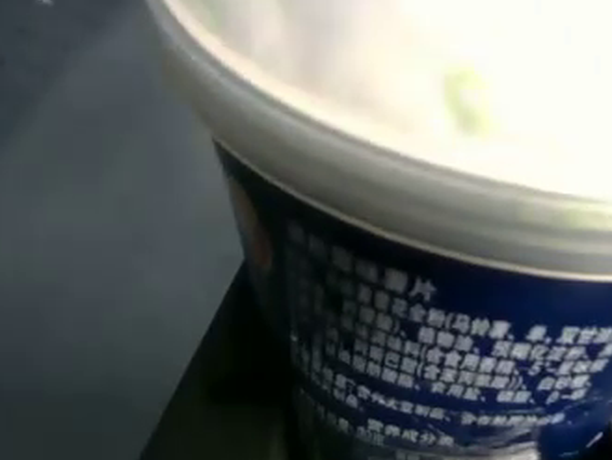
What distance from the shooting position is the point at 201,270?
0.932ft

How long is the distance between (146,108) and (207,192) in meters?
0.075

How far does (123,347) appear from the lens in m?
0.260

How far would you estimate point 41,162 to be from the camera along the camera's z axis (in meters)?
0.324

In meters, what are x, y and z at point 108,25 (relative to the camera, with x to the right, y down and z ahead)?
(-0.125, -0.131, 0.405)

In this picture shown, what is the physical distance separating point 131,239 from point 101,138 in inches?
2.88

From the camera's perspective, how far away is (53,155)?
328mm

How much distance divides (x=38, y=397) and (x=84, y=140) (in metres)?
0.144

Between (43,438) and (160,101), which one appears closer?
(43,438)

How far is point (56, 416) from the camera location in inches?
9.51

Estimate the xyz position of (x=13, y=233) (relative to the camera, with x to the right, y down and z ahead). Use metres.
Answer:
(-0.134, 0.002, 0.295)

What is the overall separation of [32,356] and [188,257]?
0.247 feet

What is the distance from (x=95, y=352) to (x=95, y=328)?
1.1cm

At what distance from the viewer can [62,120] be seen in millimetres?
345

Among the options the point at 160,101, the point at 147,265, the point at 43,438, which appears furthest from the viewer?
the point at 160,101

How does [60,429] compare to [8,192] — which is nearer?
[60,429]

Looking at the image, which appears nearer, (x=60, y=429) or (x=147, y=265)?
(x=60, y=429)

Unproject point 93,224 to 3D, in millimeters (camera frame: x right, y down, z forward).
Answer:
(-99, -2, 300)

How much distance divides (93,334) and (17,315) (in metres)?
0.034

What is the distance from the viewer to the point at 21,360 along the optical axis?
25.5cm

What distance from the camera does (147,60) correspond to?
382mm

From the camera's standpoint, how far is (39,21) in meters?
0.358

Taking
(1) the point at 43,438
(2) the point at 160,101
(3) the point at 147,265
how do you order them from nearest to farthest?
1. (1) the point at 43,438
2. (3) the point at 147,265
3. (2) the point at 160,101
